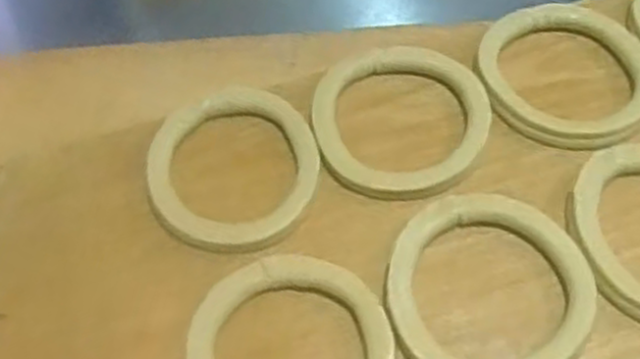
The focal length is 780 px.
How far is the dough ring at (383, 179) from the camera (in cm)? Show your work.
Endpoints: (311, 122), (491, 122)
Physical size ≈ 14.6 cm
Apparent size = 491 - 311 = 180 px
Distance = focal length * physical size / apparent size = 780 * 14.6 / 180 = 63.3 cm
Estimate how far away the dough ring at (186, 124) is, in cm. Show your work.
Endpoints: (145, 168), (320, 168)
Physical size ≈ 13.5 cm
Apparent size = 320 - 145 = 175 px
Distance = focal length * physical size / apparent size = 780 * 13.5 / 175 = 60.2 cm
